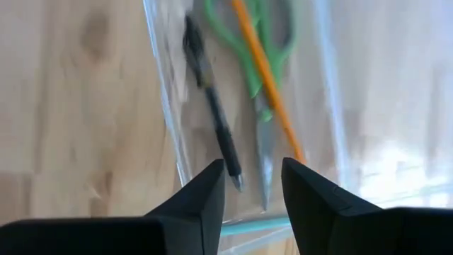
> Do you know how far the fingertips are from the green-handled scissors? No need to be exact. Tell me briefly.
Looks like 12 cm.
> Do you know how far the fingertips are from the dark pen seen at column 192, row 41? No need to be exact. Tell me briefly.
Looks like 11 cm.
